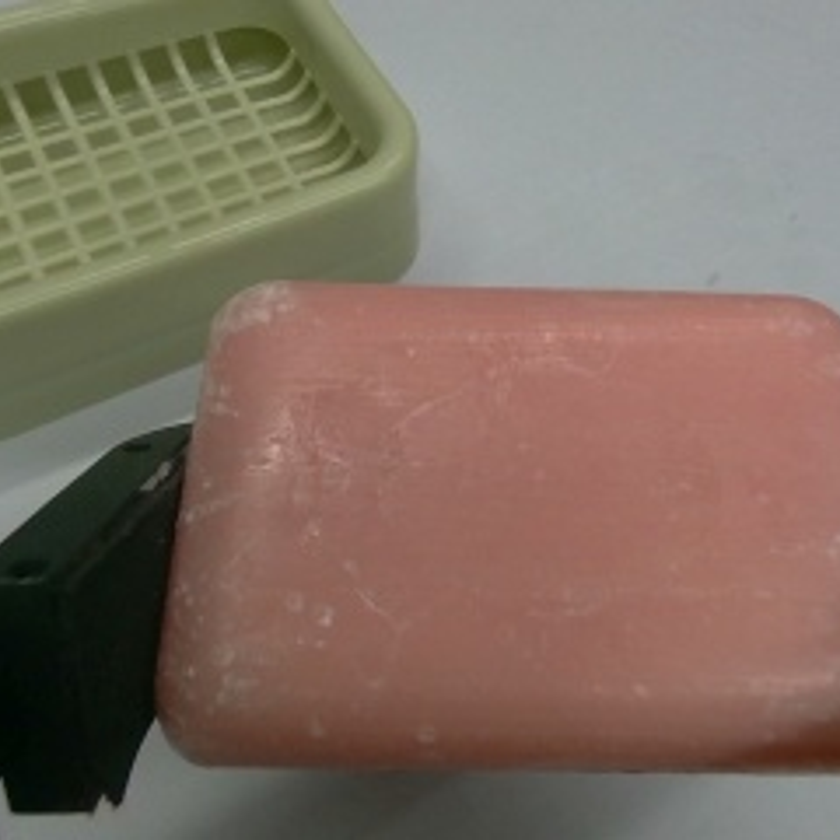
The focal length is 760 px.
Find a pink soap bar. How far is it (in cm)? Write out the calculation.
Position in the image: (544, 558)
Edges: (547, 764), (551, 291)
Size in pixels = √((551 − 547)² + (764 − 291)²) = 473 px
Physical size ≈ 4.8 cm
Depth = focal length × physical size / size in pixels = 760 × 4.8 / 473 = 7.7 cm
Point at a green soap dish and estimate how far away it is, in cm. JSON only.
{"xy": [54, 166], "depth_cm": 17.2}
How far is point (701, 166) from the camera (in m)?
0.216
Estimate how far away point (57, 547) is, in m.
0.066
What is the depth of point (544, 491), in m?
0.074
